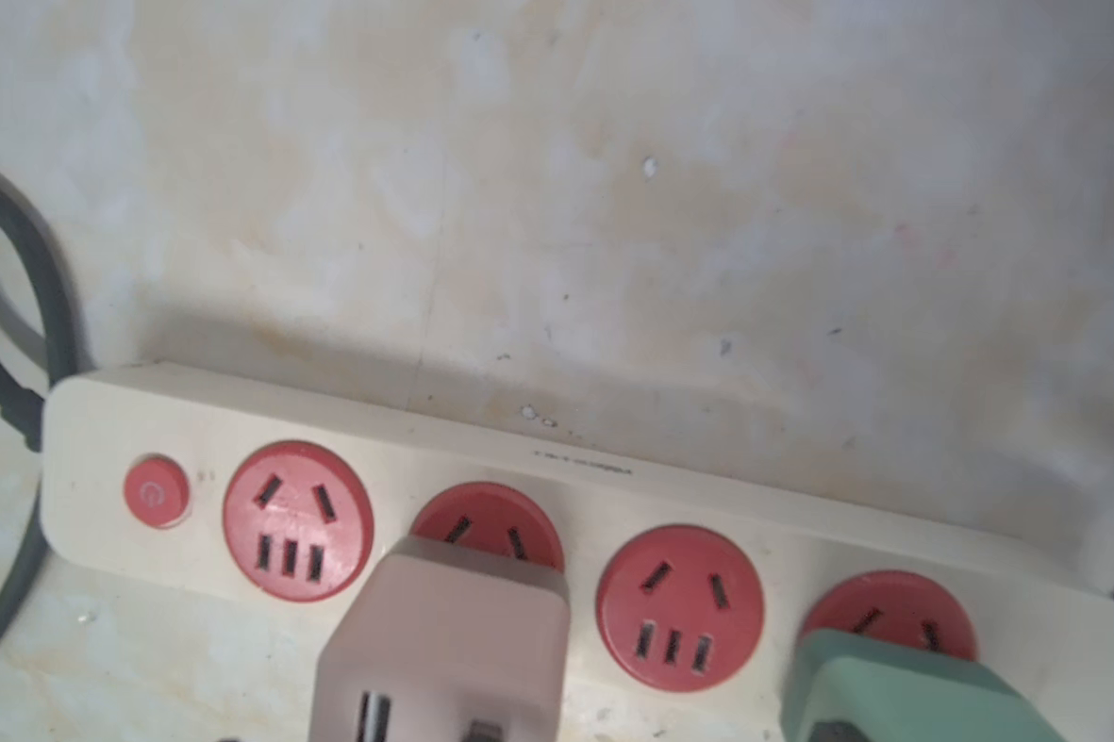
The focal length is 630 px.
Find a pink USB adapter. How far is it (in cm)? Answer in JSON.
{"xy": [441, 668], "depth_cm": 10.5}
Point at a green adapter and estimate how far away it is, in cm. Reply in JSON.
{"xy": [966, 728], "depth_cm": 11.2}
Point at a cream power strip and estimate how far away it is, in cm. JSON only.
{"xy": [584, 462], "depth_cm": 15.2}
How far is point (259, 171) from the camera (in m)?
0.163
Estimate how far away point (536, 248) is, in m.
0.158
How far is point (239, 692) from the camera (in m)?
0.191
